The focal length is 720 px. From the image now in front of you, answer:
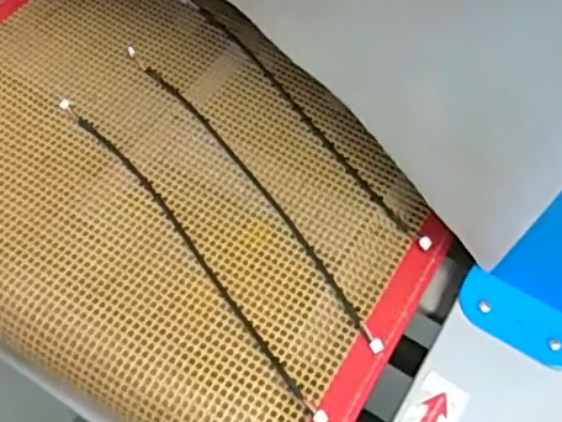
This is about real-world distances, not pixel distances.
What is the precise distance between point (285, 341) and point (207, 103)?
194mm

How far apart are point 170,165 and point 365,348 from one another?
0.180 metres

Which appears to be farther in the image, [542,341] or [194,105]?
[194,105]

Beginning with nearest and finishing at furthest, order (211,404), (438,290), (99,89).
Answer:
(211,404) → (438,290) → (99,89)

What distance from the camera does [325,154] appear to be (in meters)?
0.501

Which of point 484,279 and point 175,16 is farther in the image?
point 175,16

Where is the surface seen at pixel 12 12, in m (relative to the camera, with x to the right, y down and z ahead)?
(-0.209, -0.154, 0.557)

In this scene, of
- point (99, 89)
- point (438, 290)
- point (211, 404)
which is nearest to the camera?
point (211, 404)

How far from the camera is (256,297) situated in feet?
1.433

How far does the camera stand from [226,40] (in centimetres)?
55.4

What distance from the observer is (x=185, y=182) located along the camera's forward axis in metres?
0.480

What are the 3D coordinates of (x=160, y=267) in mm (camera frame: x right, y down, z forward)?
(-75, 35, 446)

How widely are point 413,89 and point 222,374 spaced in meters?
0.196

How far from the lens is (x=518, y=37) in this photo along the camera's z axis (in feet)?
1.032

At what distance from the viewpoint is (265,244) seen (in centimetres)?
45.7

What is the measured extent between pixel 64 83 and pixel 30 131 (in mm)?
45

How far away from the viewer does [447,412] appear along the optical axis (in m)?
0.391

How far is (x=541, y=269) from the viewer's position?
0.407 m

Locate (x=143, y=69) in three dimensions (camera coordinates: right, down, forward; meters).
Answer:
(-0.102, -0.105, 0.530)

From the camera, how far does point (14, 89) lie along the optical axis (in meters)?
0.514

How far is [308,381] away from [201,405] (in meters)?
0.061

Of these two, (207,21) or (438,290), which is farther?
(207,21)

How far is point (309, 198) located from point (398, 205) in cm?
6.0
